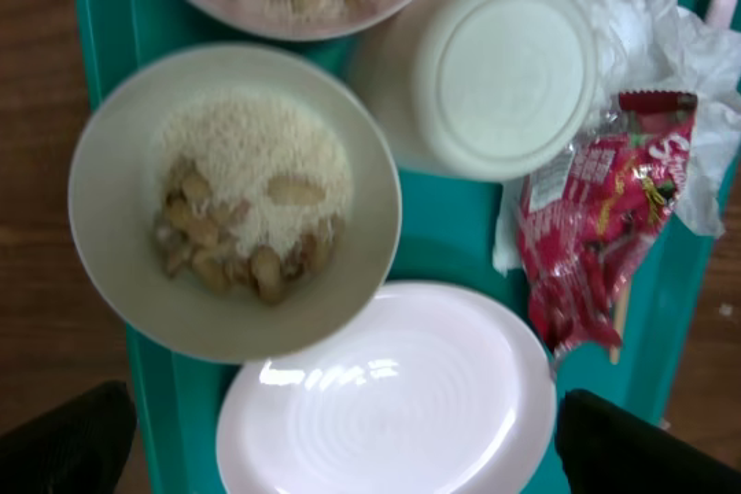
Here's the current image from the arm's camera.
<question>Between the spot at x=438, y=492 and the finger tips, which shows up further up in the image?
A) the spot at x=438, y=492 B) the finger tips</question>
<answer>B) the finger tips</answer>
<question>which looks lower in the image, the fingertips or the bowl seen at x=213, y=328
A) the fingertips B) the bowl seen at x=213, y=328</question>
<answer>A) the fingertips</answer>
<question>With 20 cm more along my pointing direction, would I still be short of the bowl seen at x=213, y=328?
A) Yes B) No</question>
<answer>B) No</answer>
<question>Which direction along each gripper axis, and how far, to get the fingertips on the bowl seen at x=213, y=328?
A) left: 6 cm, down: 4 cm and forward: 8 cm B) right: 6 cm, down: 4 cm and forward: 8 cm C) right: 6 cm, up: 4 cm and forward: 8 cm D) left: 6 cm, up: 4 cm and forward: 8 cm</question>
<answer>A) left: 6 cm, down: 4 cm and forward: 8 cm</answer>
